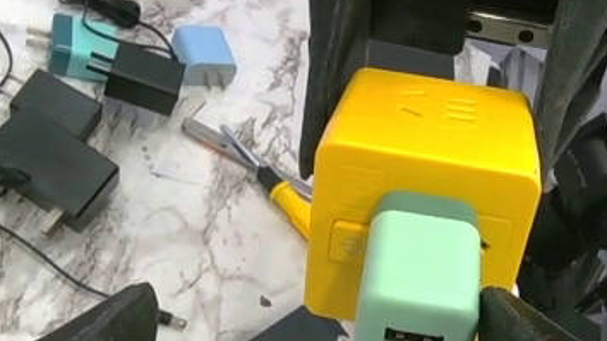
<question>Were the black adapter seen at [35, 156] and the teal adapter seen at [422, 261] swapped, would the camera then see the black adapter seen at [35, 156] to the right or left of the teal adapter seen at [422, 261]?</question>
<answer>Right</answer>
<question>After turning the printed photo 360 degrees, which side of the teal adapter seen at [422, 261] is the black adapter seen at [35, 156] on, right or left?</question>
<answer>Left</answer>
